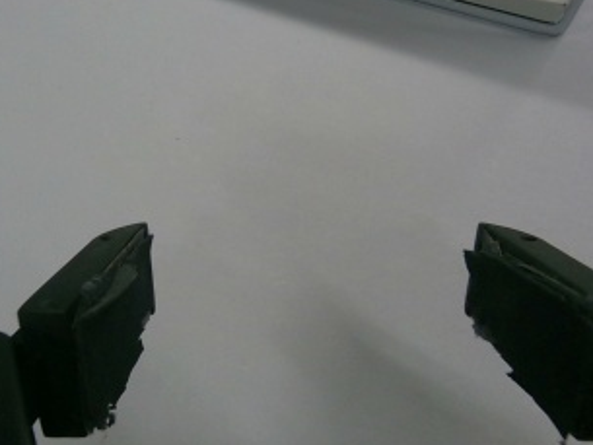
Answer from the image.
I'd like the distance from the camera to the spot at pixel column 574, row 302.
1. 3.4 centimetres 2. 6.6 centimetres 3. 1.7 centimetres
2. 6.6 centimetres
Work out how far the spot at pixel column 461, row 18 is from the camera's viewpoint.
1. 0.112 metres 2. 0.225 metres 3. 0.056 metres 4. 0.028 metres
2. 0.225 metres
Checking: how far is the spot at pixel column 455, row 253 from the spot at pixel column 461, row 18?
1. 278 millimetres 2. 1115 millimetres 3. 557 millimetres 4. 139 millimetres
4. 139 millimetres
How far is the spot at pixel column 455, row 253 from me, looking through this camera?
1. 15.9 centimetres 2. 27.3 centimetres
1. 15.9 centimetres
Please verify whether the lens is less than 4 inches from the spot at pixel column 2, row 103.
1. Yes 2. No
2. No
